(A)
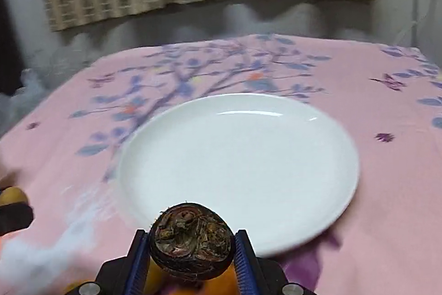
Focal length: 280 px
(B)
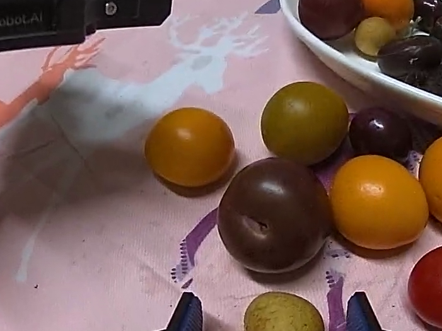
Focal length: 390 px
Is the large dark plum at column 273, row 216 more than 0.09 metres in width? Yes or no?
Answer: No.
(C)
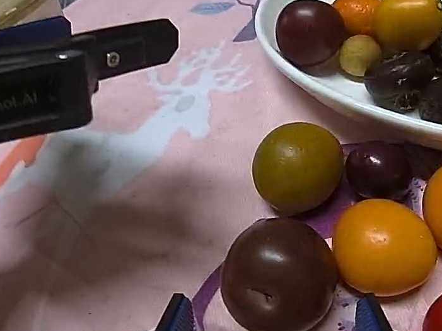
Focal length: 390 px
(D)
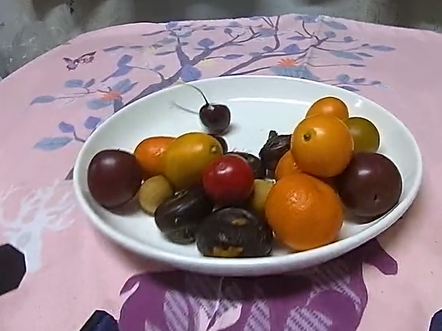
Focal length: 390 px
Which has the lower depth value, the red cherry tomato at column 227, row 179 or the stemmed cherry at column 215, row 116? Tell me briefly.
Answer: Closer: the red cherry tomato
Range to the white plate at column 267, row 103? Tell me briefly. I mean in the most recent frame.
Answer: Close to 0.372 metres.
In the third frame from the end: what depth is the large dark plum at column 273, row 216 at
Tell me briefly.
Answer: 0.125 metres.
